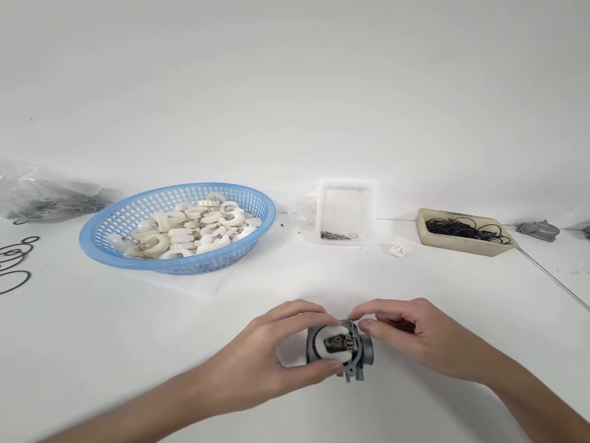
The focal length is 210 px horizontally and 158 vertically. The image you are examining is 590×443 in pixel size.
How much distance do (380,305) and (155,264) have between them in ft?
0.93

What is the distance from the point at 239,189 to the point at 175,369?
37.5cm

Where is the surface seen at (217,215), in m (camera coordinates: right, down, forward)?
(-0.150, -0.017, 0.439)

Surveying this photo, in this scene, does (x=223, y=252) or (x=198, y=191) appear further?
(x=198, y=191)

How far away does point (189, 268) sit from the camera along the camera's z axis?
0.33 m

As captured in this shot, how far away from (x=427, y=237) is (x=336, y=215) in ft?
0.65

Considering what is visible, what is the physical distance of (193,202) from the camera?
492 mm

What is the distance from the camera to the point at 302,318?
0.735 feet

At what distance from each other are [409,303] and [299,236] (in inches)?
11.17

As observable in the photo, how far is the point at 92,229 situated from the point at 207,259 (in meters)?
0.19

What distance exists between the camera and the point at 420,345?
0.622ft

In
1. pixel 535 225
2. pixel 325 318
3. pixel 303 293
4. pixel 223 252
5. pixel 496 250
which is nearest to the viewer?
pixel 325 318

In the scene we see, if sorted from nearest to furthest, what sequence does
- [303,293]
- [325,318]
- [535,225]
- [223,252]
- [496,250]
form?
[325,318] < [223,252] < [303,293] < [496,250] < [535,225]

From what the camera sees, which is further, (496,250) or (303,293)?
(496,250)

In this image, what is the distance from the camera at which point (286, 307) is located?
24.4cm

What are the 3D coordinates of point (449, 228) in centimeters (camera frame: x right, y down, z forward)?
(34.8, 1.9, 44.7)

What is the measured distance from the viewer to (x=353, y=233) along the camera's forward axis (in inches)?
18.51

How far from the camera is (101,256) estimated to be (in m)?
0.29

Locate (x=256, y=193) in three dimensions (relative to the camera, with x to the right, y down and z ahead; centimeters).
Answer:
(-7.7, -7.8, 44.5)

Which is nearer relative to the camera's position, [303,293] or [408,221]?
[303,293]

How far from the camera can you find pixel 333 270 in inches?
15.30

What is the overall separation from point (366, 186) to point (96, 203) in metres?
0.62

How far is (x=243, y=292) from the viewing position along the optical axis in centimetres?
34.8
